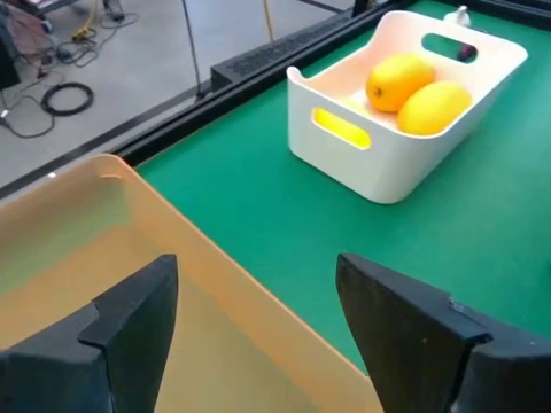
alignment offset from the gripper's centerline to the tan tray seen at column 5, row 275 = left by 17.0 centimeters / down by 8.4 centimeters
